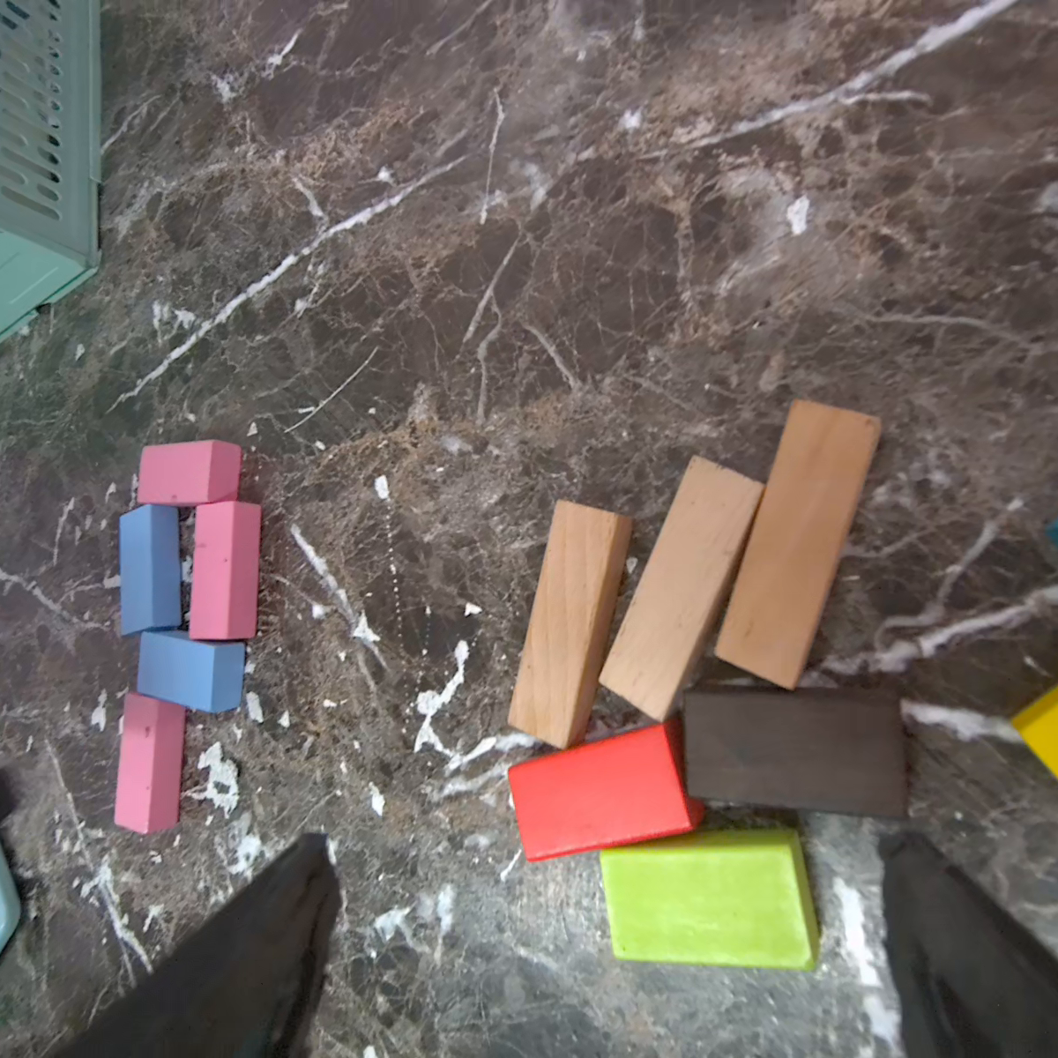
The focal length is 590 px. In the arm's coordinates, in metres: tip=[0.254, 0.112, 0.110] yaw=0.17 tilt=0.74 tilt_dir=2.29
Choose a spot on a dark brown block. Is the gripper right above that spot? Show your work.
Dark brown block: pixel (795, 751)
Going straight down, the gripper lands at: (736, 763)
Offset right in the image ≈ 0.017 m
Offset up in the image ≈ 0.004 m
Image right, in the arm's axes = (cos(yaw), sin(yaw)) = (cos(0.17), sin(0.17)) = (0.986, 0.169)
Image up, in the arm's axes = (-sin(yaw), cos(yaw)) = (-0.169, 0.986)
Move = offset right * image right + offset up * image up = 0.017 * (0.986, 0.169) + 0.004 * (-0.169, 0.986) = (0.016, 0.007) m
New position = tip + move = (0.254, 0.112) + (0.016, 0.007) = (0.270, 0.119) m
Distance to move = sqrt(0.016^2 + 0.007^2) = 0.017 m
Lined up (within 0.02 m)? 0.017 < 0.02, so yes
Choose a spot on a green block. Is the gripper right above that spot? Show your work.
Green block: pixel (709, 903)
Going straight down, the gripper lands at: (736, 763)
Offset right in the image ≈ -0.010 m
Offset up in the image ≈ -0.038 m
Image right, in the arm's axes = (cos(yaw), sin(yaw)) = (cos(0.17), sin(0.17)) = (0.986, 0.169)
Image up, in the arm's axes = (-sin(yaw), cos(yaw)) = (-0.169, 0.986)
Move = offset right * image right + offset up * image up = -0.010 * (0.986, 0.169) + (-0.038) * (-0.169, 0.986) = (-0.003, -0.039) m
New position = tip + move = (0.254, 0.112) + (-0.003, -0.039) = (0.251, 0.073) m
Distance to move = sqrt((-0.003)^2 + (-0.039)^2) = 0.039 m
Lined up (within 0.02 m)? 0.039 >= 0.02, so no
